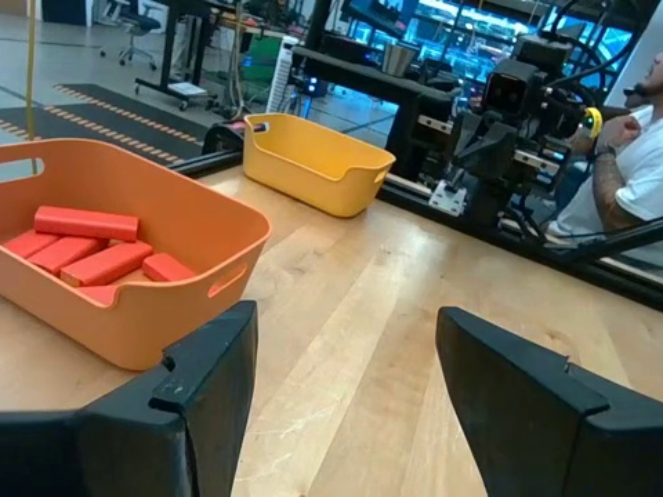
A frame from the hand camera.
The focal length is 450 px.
Camera distance of point (178, 432)? (Unit: centimetres) Answer in a sentence. -> In camera coordinates, point (178, 432) has a depth of 6.2 cm.
Based on this photo, what's the distance between point (80, 207) and point (420, 109)? (Unit: centimetres) Answer in a sentence. -> The direct distance between point (80, 207) and point (420, 109) works out to 100.8 cm.
Guess how far point (264, 378) is from the lens. (Unit: centimetres) Answer in a sentence. -> The z-distance from the camera to point (264, 378) is 29.9 cm.
How far are point (178, 432) and point (187, 199) from each other? (Unit: centimetres) Answer in a sentence. -> Point (187, 199) lies at a distance from point (178, 432) of about 32.7 cm.
Find which of point (287, 124) and point (7, 200) lies farther from the camera. Answer in a sentence. -> Of the two, point (287, 124) and point (7, 200), the farther is point (287, 124).
From the camera, how far is point (420, 109)? (Unit: centimetres) Answer in a sentence. -> Point (420, 109) lies at roughly 121.6 cm from the camera.
